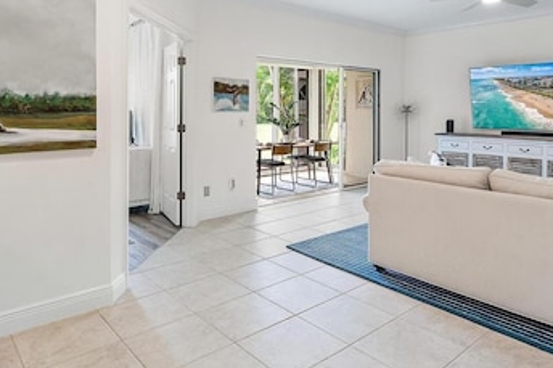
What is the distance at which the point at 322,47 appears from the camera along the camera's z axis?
19.8 feet

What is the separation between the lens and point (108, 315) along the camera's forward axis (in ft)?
9.78

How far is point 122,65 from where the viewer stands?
118 inches

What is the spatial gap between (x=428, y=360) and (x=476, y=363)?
0.24m

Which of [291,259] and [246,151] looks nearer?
[291,259]

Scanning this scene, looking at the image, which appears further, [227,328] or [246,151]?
[246,151]

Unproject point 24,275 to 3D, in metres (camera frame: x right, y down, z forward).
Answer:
(-1.48, 0.51, 2.79)

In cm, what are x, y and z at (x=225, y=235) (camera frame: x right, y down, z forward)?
(-49, 49, 459)

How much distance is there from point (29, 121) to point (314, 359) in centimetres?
210

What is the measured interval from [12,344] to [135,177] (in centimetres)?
313

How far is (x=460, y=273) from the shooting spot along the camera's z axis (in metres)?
2.96

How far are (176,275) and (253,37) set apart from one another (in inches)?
119

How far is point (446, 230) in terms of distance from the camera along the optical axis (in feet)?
9.79

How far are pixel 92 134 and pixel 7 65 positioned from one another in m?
0.60

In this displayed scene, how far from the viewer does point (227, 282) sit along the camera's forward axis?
344cm

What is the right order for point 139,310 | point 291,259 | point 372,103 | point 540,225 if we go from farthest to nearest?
point 372,103, point 291,259, point 139,310, point 540,225

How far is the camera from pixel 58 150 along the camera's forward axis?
2.77 m

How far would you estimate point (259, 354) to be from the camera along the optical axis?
2.50m

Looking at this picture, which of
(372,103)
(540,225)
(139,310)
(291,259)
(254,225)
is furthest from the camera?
(372,103)

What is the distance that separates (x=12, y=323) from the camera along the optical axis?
2780mm

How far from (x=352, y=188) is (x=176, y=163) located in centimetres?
313

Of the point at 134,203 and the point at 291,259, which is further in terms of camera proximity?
the point at 134,203

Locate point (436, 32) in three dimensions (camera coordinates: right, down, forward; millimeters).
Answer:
(2667, -2517, 6767)
